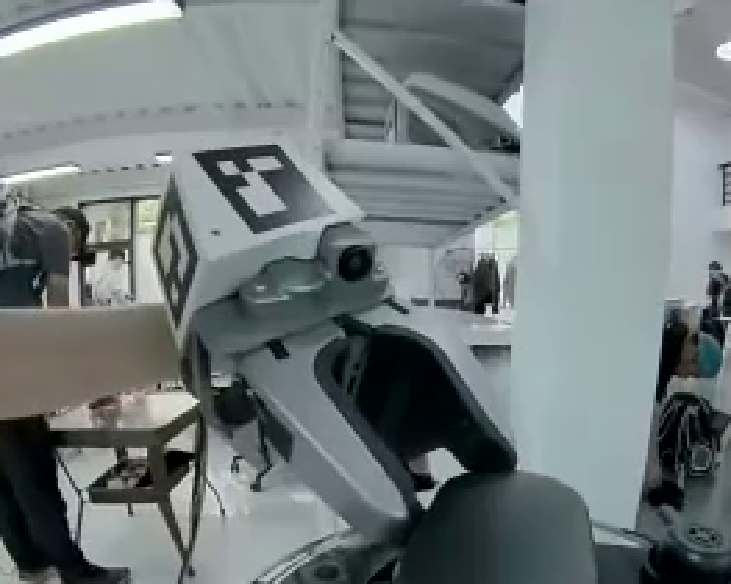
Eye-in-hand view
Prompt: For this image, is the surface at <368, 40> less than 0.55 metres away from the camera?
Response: no

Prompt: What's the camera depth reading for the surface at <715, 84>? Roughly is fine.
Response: 4.7 metres

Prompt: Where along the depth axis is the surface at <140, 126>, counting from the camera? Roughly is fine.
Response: 4.2 metres

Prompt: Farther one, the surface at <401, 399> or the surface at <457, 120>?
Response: the surface at <457, 120>

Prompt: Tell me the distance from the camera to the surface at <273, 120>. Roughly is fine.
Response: 4.2 metres

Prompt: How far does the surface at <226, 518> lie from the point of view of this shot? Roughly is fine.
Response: 2.0 metres

